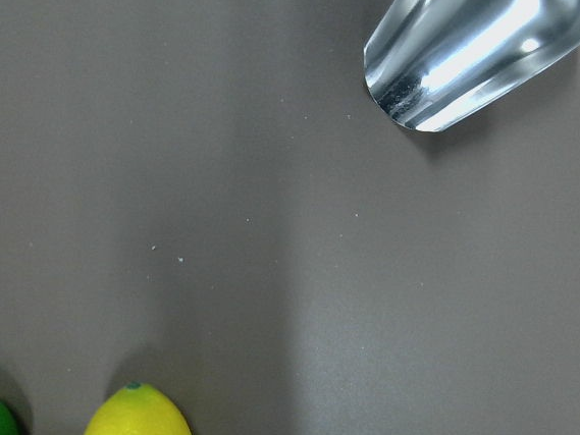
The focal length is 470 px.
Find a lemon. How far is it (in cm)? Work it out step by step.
Pixel: (139, 422)
Edges: (93, 417), (182, 417)
Span in the image = 182 − 93 = 89 px
Physical span ≈ 5.2 cm
Distance from the camera = focal length × physical span ÷ span in the image = 470 × 5.2 ÷ 89 = 27.5 cm
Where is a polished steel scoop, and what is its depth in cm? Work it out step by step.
Pixel: (467, 31)
Edges: (365, 47), (574, 47)
Span in the image = 574 − 365 = 209 px
Physical span ≈ 11.8 cm
Distance from the camera = focal length × physical span ÷ span in the image = 470 × 11.8 ÷ 209 = 26.5 cm
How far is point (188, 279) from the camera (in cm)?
31.5
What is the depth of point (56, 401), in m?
0.32
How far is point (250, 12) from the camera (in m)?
0.30
